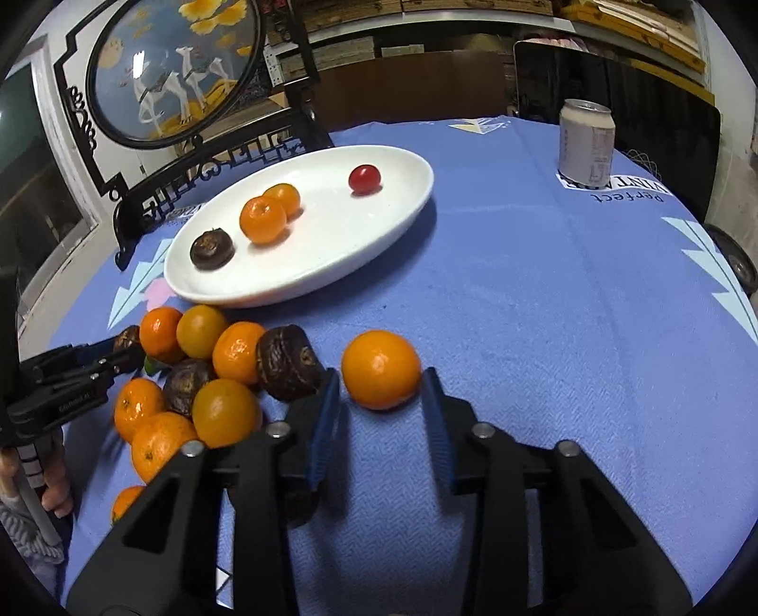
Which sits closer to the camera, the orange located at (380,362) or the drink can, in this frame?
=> the orange
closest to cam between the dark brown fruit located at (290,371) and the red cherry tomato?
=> the dark brown fruit
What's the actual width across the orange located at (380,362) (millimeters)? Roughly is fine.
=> 33 mm
